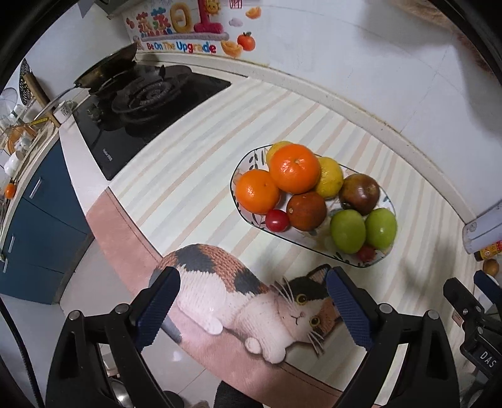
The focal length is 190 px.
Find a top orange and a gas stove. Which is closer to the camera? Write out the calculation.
Top orange: at (295, 167), depth ≈ 21.8 cm
Gas stove: at (143, 99), depth ≈ 41.4 cm
Compare the depths: 21.8 < 41.4
Answer: top orange
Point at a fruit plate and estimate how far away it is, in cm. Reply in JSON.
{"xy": [317, 240], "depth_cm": 26.5}
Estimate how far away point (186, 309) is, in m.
0.24
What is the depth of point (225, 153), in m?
0.35
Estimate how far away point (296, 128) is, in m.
0.37
